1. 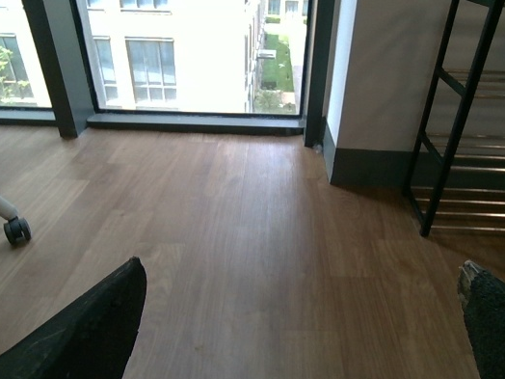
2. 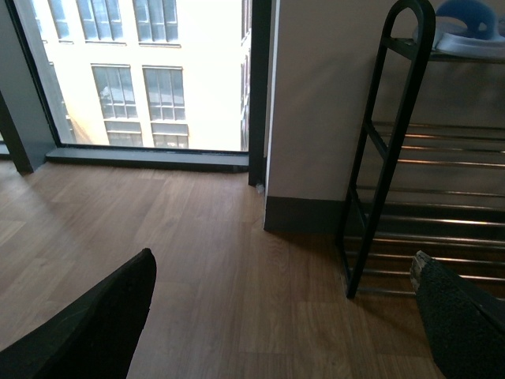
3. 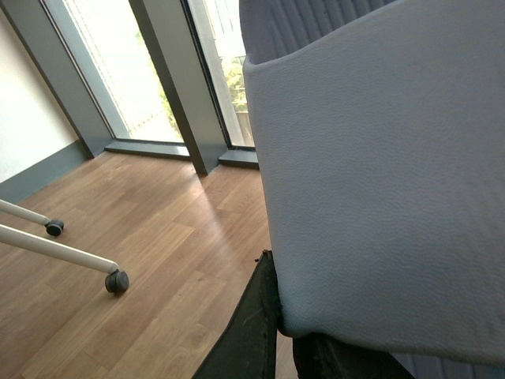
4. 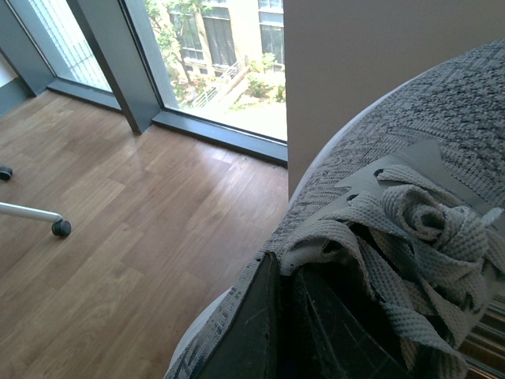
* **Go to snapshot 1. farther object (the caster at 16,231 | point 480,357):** the caster at 16,231
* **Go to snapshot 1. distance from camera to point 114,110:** 161 cm
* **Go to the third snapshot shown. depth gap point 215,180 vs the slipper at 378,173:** 134 cm
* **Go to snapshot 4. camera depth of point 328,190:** 12 cm
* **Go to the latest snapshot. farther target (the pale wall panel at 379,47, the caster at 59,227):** the caster
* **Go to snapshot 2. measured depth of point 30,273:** 76 cm
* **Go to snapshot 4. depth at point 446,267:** 8 cm
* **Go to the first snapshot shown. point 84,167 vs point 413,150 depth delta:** 18 cm
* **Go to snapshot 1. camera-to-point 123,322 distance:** 9 cm
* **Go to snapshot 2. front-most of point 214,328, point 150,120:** point 214,328
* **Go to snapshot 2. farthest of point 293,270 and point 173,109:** point 173,109
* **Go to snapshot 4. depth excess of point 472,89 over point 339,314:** 5 cm
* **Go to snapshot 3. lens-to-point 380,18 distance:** 7 cm
